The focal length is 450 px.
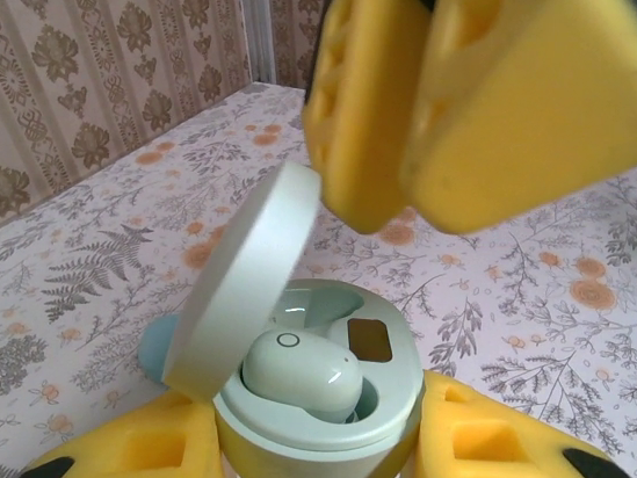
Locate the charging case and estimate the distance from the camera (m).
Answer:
[326,451], 0.066 m

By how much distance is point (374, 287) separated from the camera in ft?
1.51

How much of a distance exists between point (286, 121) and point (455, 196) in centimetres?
73.4

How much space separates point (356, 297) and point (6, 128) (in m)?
0.65

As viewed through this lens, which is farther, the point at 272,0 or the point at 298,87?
the point at 298,87

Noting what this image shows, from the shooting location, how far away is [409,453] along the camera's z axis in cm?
7.4

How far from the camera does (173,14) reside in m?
0.75

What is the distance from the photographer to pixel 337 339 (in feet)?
0.27

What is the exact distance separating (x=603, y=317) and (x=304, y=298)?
0.42 m

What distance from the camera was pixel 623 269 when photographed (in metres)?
0.47

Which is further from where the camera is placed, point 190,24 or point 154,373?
point 190,24

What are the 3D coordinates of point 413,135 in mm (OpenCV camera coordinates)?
(15, -16, 72)

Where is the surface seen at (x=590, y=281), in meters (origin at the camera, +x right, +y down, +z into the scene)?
(0.271, 0.042, 0.455)

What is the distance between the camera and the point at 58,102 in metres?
0.62

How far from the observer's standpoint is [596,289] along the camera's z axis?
0.45 m

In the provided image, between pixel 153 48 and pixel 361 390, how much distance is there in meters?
0.80

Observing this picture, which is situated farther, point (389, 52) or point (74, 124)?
point (74, 124)

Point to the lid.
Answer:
(240,283)

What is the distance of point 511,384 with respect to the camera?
0.37 meters
